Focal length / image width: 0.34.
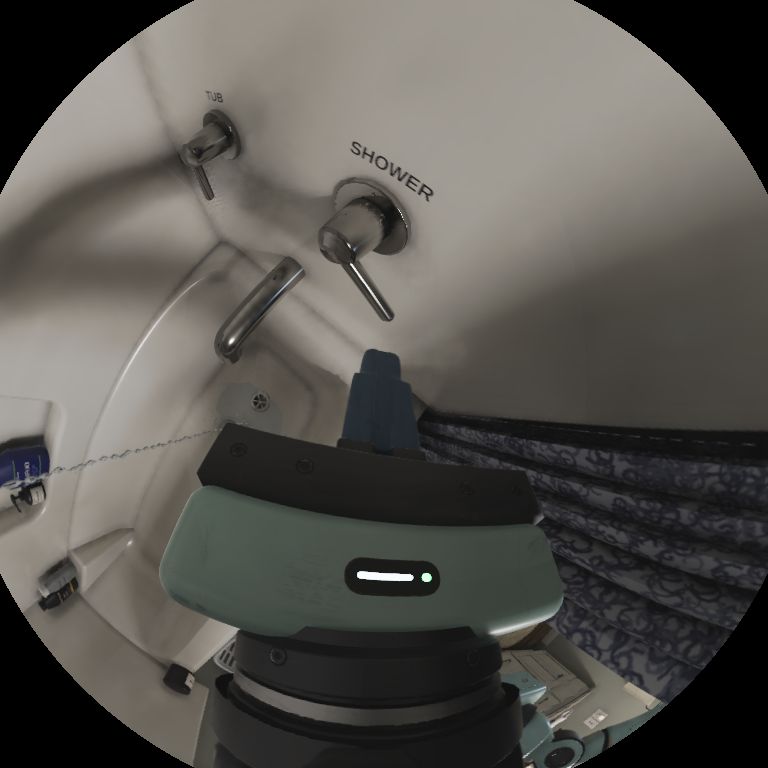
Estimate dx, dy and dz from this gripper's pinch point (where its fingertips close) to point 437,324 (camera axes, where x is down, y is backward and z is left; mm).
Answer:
(-50, -87, -55)

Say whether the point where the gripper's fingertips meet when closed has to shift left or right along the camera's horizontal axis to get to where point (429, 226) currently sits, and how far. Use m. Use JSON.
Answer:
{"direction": "right", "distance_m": 0.032}

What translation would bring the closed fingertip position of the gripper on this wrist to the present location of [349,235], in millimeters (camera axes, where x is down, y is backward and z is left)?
(-84, 13, 17)

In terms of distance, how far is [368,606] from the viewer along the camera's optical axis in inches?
1.34

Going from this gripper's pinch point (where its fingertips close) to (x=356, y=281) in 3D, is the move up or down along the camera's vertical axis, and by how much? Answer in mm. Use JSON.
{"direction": "up", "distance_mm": 65}

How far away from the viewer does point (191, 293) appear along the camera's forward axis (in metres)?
0.437

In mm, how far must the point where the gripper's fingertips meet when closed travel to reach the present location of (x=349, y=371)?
352

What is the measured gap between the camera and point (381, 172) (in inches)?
4.71

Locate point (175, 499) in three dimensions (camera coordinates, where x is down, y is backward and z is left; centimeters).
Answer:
(43.7, -68.2, 78.9)

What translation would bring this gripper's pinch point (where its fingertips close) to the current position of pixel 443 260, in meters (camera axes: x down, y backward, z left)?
(-0.077, -0.007, -0.045)

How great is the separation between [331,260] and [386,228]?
43mm

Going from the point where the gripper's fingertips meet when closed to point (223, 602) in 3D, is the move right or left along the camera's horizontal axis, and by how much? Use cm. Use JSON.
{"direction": "left", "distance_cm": 2.4}

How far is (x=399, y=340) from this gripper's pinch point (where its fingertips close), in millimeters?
192

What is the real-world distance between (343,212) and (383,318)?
0.284ft

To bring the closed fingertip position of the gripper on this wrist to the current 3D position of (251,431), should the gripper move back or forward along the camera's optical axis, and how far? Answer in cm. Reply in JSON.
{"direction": "back", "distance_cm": 9.1}

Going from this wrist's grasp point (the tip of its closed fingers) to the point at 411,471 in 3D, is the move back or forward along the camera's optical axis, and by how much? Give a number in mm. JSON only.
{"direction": "back", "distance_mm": 88}

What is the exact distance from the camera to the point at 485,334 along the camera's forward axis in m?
0.200

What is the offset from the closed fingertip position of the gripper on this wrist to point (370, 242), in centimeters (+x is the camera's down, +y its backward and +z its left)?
(-8.5, 0.2, 0.5)

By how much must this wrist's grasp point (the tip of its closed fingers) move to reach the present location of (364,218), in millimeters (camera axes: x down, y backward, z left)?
(-98, 13, 9)

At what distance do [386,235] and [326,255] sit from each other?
0.044 m
